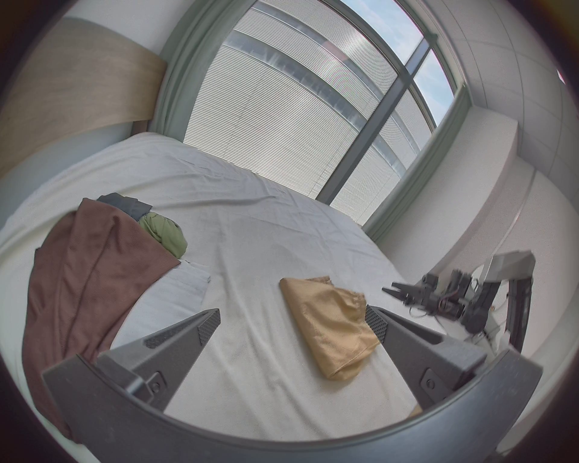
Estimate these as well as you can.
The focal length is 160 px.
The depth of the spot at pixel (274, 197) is 0.879 meters.
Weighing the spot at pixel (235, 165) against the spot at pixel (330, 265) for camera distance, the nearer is the spot at pixel (330, 265).
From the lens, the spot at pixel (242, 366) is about 0.202 meters away.
